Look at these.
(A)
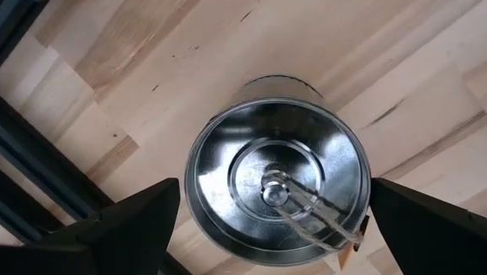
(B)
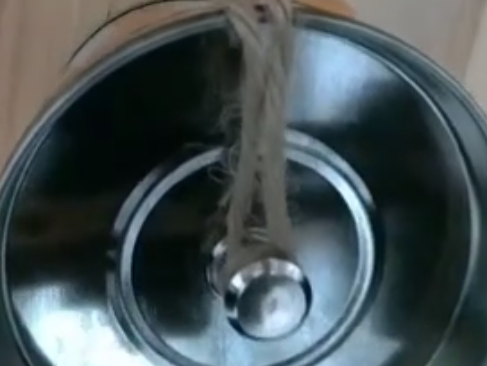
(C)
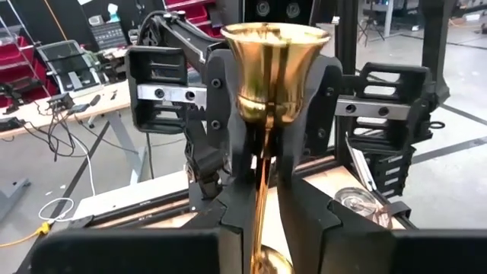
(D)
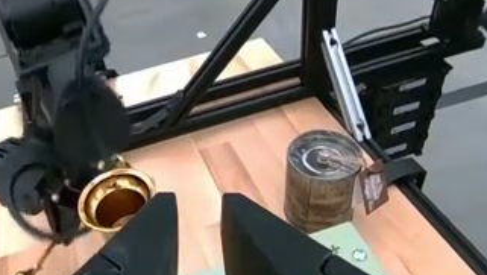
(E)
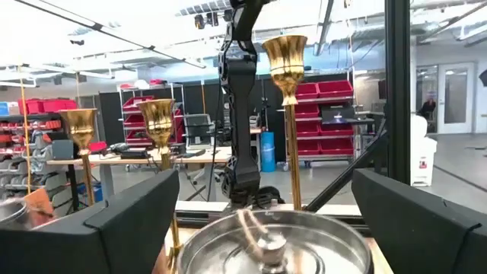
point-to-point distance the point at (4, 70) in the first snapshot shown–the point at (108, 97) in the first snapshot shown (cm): 7.8
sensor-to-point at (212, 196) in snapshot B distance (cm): 7.9
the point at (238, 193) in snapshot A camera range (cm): 11.0
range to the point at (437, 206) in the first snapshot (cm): 7.6
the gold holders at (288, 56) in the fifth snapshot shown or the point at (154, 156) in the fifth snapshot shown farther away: point at (154, 156) in the fifth snapshot shown
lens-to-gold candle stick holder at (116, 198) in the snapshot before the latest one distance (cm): 20.9
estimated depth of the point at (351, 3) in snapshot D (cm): 270.8
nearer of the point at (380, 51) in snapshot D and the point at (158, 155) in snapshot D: point at (158, 155) in snapshot D
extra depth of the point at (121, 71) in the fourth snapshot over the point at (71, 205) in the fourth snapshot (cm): 190.0
